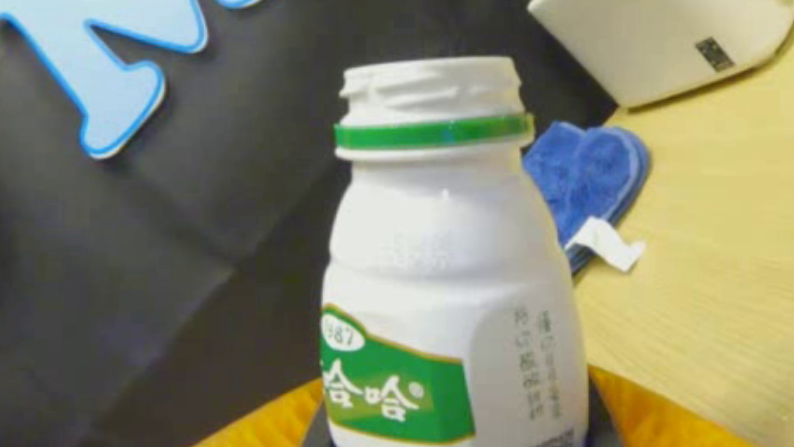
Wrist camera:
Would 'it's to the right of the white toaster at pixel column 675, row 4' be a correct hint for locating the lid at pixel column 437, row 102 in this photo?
no

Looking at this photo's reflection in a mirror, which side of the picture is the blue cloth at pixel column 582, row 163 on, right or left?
left

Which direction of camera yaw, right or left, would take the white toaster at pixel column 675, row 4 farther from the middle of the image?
left

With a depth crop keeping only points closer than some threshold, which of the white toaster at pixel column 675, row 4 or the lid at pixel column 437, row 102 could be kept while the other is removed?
the lid

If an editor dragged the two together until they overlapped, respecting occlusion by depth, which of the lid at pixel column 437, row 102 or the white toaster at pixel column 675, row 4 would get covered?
the white toaster

